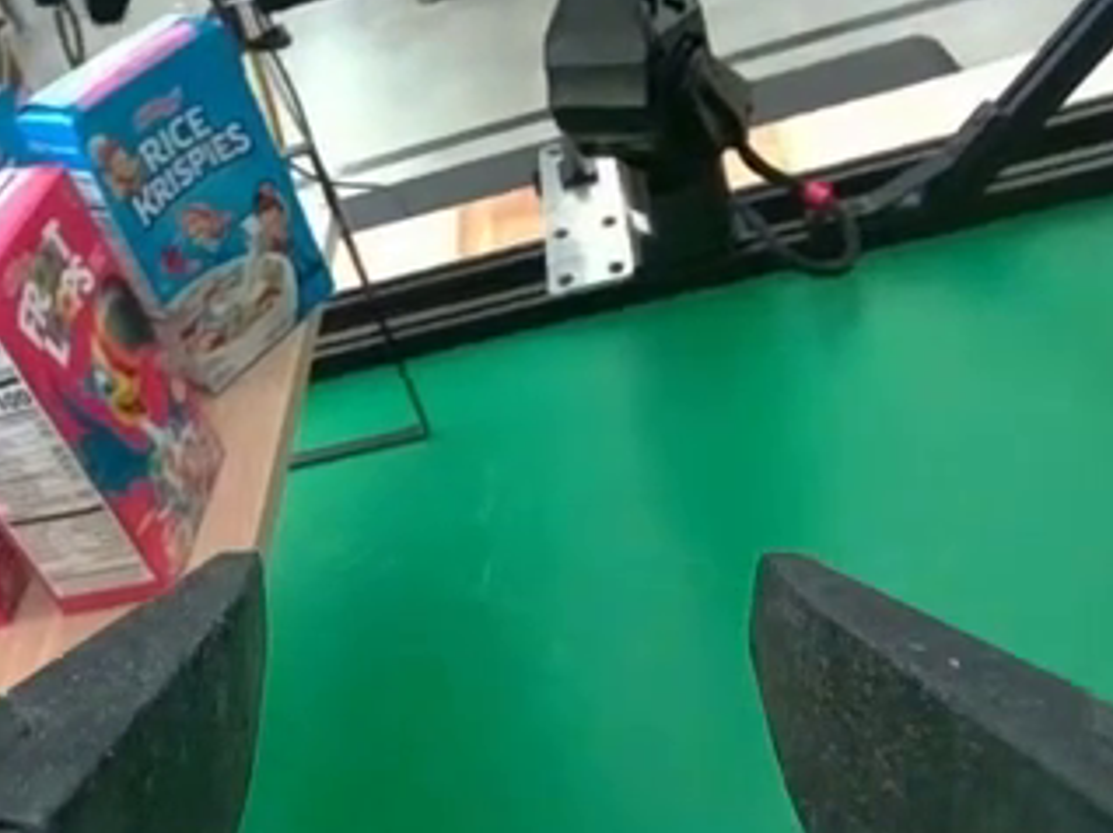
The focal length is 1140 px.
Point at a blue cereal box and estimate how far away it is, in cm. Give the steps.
Pixel: (145, 117)
Endpoints: (101, 55), (297, 324)
Size in the image = √((297 - 101)² + (324 - 55)²) = 333 px
Physical size ≈ 12.7 cm
Depth = focal length · physical size / size in the image = 1140 · 12.7 / 333 = 43.5 cm
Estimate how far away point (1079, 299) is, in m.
0.54
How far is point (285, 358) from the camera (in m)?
0.45
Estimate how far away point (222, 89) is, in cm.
41.8
